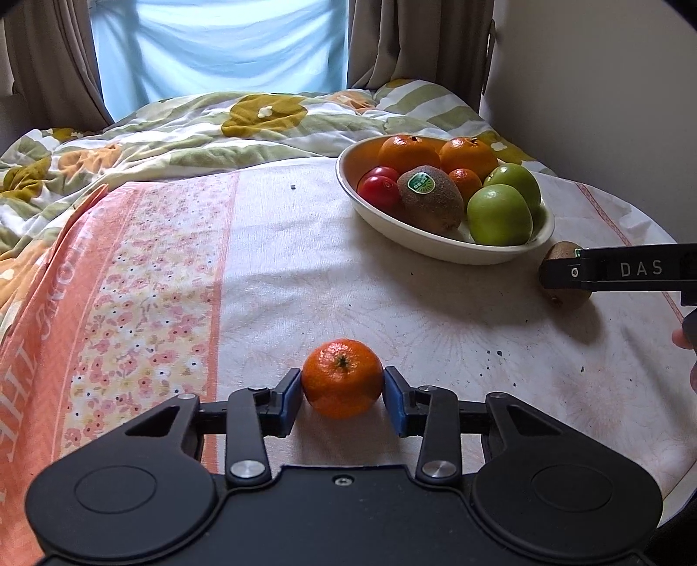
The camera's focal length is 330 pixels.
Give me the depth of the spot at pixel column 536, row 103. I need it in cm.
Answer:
Roughly 87.9 cm
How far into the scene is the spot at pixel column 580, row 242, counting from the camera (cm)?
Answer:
Roughly 27.5 cm
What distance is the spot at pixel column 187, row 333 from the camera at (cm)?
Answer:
Roughly 18.5 cm
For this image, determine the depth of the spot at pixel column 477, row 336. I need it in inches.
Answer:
Roughly 7.6 in
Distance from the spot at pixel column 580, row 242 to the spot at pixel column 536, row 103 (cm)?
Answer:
Roughly 101.6 cm
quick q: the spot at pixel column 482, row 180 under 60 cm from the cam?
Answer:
Yes
